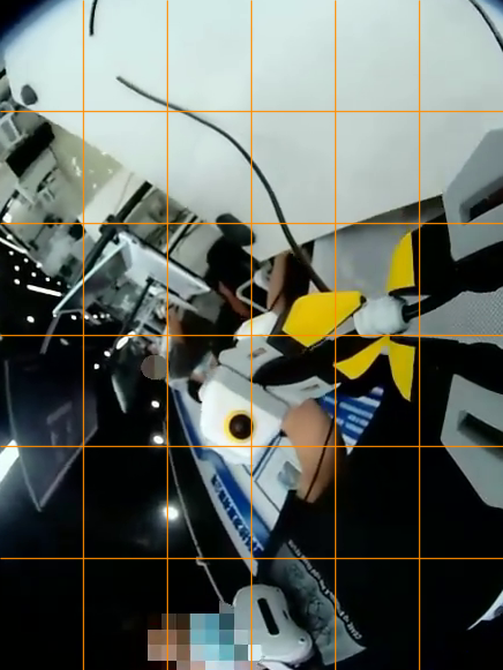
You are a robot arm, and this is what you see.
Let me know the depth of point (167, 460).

2909 millimetres

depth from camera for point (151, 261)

573 millimetres

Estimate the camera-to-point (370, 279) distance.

316 millimetres

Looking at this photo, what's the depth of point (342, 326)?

355 millimetres

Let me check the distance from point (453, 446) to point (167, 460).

3550 millimetres

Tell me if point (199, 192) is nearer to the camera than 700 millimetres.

yes

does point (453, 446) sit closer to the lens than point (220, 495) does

yes

